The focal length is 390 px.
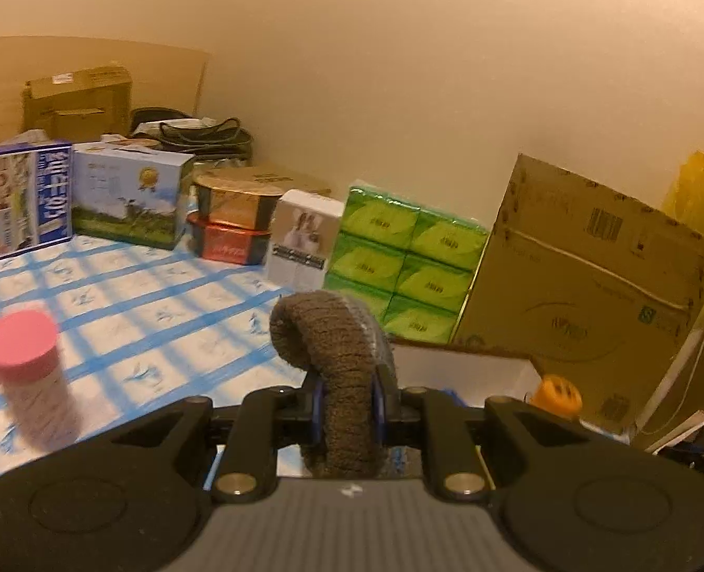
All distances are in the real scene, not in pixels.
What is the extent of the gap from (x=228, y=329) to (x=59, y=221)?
1.632ft

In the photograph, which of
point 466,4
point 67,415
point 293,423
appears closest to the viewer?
point 293,423

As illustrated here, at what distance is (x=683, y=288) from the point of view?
46.7 centimetres

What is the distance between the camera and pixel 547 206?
57.5cm

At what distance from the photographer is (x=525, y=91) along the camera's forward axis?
983mm

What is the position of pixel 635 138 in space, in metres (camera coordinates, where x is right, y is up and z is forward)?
(0.818, 0.420, 0.842)

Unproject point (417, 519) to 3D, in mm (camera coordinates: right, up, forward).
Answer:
(10, -37, 52)

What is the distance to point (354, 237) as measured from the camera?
712 millimetres

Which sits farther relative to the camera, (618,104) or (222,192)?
(618,104)

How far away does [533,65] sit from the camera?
0.942 metres

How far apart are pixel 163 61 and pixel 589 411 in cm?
198.1

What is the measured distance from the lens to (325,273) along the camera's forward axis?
2.551ft

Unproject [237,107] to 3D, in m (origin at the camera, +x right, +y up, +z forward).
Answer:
(-0.514, 0.799, 1.563)

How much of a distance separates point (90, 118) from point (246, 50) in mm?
781

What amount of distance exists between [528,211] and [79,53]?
1.642m

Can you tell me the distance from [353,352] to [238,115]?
1717 mm

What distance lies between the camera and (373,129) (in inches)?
50.38

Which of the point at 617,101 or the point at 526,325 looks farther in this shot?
the point at 617,101

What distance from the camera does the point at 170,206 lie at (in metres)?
0.777

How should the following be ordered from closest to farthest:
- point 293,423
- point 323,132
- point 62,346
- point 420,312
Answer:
point 293,423, point 62,346, point 420,312, point 323,132

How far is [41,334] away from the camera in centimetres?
29.7

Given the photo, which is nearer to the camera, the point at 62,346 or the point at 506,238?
the point at 62,346

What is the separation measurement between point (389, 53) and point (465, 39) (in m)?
0.275
